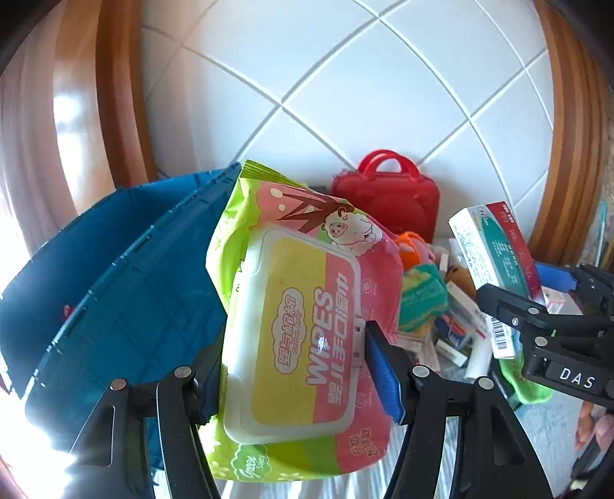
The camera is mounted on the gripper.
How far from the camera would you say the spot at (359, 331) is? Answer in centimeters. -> 10.6 centimeters
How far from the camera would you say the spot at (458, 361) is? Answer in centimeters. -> 35.9 centimeters
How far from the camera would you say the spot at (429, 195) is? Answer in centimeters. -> 53.2 centimeters
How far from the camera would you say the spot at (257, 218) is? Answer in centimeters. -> 9.4 centimeters
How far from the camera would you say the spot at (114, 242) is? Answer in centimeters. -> 49.2 centimeters
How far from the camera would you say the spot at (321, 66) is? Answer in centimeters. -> 48.8 centimeters
